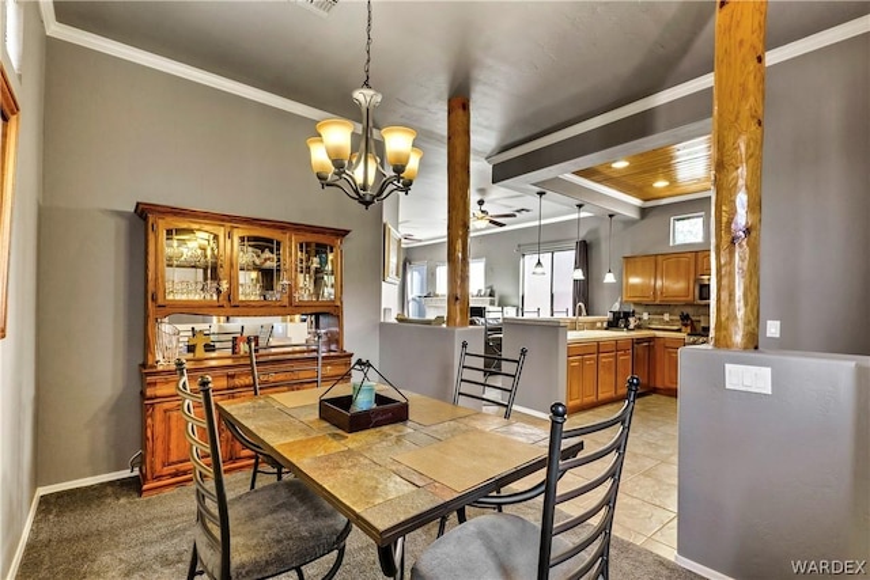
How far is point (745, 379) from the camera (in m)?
1.944
